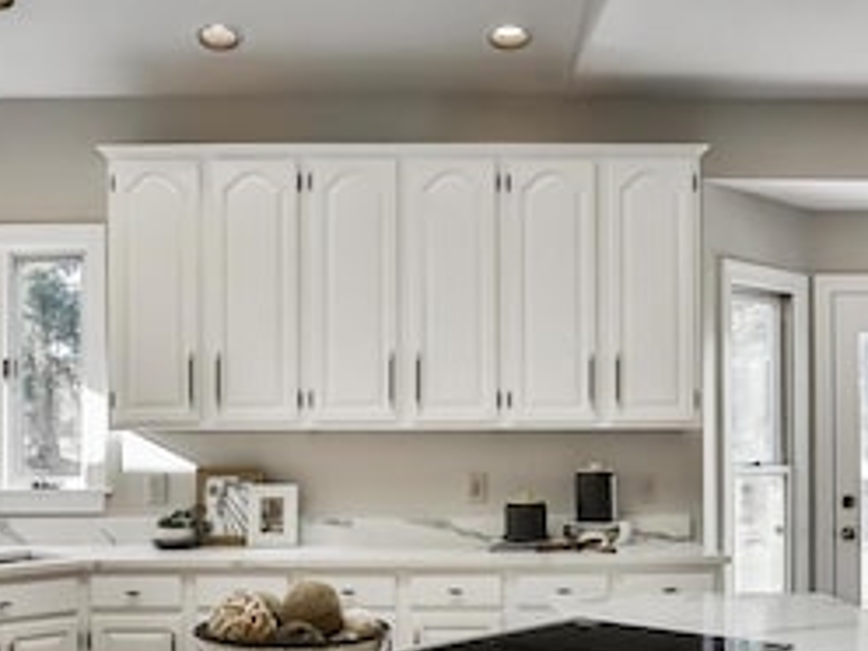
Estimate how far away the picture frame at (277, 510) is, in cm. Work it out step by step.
Edge pixels: (273, 481), (273, 548)
Actual size ≈ 26.5 cm
Apparent size = 548 - 481 = 67 px
Focal length ≈ 1140 px
Depth = focal length × actual size / apparent size = 1140 × 26.5 / 67 = 450.9 cm
